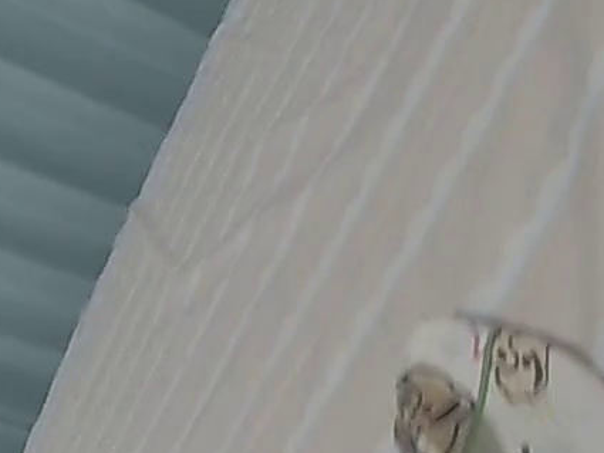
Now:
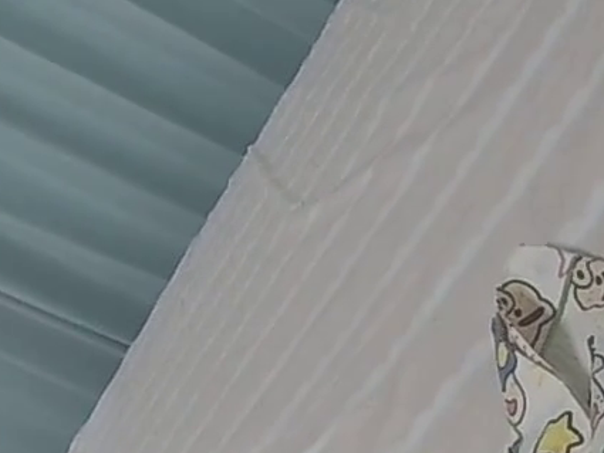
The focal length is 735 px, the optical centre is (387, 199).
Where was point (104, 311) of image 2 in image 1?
[5, 392]
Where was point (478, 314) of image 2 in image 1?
[380, 408]
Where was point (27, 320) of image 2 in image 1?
out of view
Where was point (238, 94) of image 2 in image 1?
[121, 146]
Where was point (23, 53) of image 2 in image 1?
out of view
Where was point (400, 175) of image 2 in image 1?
[280, 229]
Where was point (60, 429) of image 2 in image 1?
out of view
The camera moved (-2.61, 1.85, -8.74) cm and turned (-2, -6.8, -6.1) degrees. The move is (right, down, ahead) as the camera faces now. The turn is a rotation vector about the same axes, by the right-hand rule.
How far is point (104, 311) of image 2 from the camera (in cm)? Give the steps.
Same point in image 1: (5, 392)
Lens distortion: too large to triangulate
Estimated depth ≈ 165.4 cm
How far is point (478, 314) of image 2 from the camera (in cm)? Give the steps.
Same point in image 1: (380, 408)
Lens distortion: small
With the camera's turn undone = (380, 408) rotated by (2, 6.8, 6.1) degrees = (446, 384)
Parallax in y = 384 - 314 = 70 px
Pixels from centre = 384 - 199 = 185 px
Depth = (focal length × move down - pixels from centre × move ahead) / parallax = (735 × 1.85 - 185 × (-8.74)) / 70 = (1359.75 - (-1616.9)) / 70 = 2976.65 / 70 = 42.5 cm
